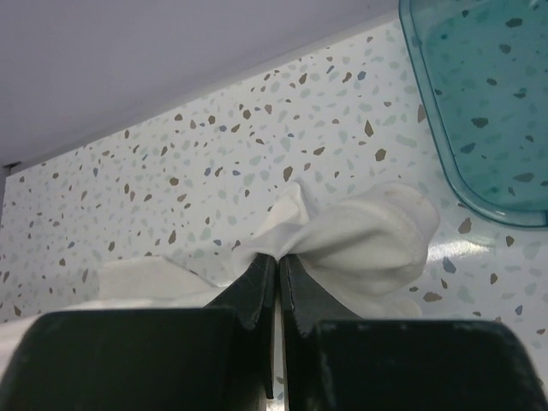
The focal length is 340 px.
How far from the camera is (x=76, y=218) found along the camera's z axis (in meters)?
0.68

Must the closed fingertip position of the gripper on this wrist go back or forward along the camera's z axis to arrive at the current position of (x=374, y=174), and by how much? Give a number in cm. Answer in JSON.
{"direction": "forward", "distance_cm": 32.3}

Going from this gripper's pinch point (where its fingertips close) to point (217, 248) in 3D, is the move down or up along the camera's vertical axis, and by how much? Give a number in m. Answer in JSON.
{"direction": "down", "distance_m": 0.043}

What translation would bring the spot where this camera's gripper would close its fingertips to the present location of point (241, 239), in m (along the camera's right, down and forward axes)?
(-0.059, 0.027, 0.377)

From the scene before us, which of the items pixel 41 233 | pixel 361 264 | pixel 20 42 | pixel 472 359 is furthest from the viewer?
pixel 41 233

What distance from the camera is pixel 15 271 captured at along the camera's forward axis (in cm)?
71.0

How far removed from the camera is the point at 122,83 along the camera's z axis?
61.2 cm

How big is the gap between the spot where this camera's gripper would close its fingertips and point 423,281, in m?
0.33

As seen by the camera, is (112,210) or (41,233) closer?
(112,210)

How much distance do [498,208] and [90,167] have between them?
720 mm

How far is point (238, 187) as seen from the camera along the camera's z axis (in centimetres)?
55.0

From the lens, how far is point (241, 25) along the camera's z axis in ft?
1.73

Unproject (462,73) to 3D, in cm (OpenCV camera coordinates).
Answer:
(24.8, -18.8, 45.5)

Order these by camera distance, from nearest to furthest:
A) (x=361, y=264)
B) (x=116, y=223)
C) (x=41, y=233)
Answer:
(x=361, y=264)
(x=116, y=223)
(x=41, y=233)

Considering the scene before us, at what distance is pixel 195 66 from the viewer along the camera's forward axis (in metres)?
0.60

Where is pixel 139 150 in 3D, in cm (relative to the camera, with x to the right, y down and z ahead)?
(-27.4, -11.8, 65.3)

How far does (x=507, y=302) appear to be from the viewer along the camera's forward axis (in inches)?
15.02

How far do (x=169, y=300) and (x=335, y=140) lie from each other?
36.0 centimetres

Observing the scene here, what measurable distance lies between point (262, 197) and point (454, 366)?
1.649 feet

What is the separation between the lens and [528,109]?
0.42 m

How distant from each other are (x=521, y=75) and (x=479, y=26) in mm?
94

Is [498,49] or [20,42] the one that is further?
[20,42]

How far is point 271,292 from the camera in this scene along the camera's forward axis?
0.296 ft

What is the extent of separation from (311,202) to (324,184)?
0.03 metres

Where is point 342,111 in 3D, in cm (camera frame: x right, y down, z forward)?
(9.3, -15.1, 51.2)

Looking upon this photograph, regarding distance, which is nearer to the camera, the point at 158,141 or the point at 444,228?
the point at 444,228

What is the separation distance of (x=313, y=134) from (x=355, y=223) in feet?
1.28
